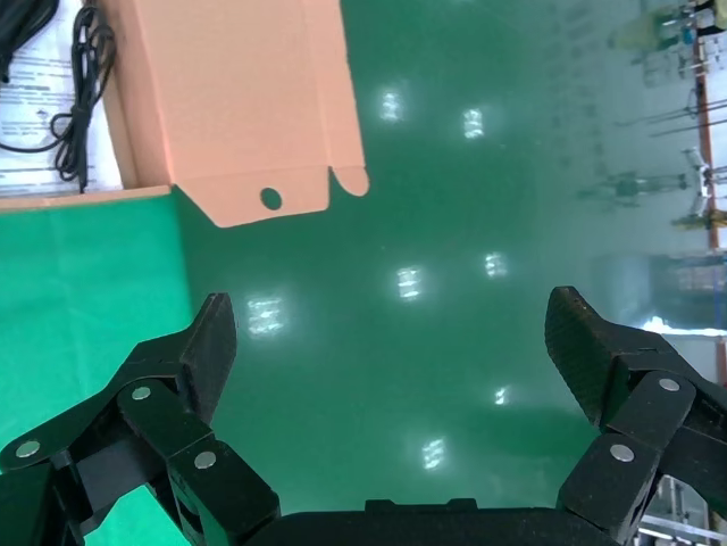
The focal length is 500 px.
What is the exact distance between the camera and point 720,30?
13.889 feet

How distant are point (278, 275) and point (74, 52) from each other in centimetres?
28.3

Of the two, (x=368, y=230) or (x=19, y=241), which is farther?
(x=368, y=230)

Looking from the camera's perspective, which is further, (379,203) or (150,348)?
(379,203)

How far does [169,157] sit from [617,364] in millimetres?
378

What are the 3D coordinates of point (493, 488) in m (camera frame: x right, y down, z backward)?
(0.252, 0.418, -0.956)

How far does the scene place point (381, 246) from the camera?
71.7 centimetres

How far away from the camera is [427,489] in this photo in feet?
2.548

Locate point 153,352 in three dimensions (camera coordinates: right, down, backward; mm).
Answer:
(-49, 18, -114)

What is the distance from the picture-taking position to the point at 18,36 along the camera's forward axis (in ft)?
1.212

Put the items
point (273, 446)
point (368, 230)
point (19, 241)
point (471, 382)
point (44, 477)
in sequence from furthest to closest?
point (471, 382) → point (368, 230) → point (273, 446) → point (19, 241) → point (44, 477)

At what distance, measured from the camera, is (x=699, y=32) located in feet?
14.163

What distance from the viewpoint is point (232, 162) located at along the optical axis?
436 millimetres

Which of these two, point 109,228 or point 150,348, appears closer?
point 150,348

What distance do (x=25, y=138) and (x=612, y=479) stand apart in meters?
0.441

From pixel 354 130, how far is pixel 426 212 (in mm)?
312

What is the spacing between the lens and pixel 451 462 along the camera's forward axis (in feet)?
2.755

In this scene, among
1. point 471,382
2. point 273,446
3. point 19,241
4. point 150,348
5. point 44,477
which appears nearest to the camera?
point 44,477

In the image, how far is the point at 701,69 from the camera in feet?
14.529

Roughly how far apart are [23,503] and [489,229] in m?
0.983

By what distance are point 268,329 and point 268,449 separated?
0.131m

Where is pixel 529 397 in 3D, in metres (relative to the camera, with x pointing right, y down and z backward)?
(0.376, 0.282, -1.122)

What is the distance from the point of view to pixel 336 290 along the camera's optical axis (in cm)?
64.0
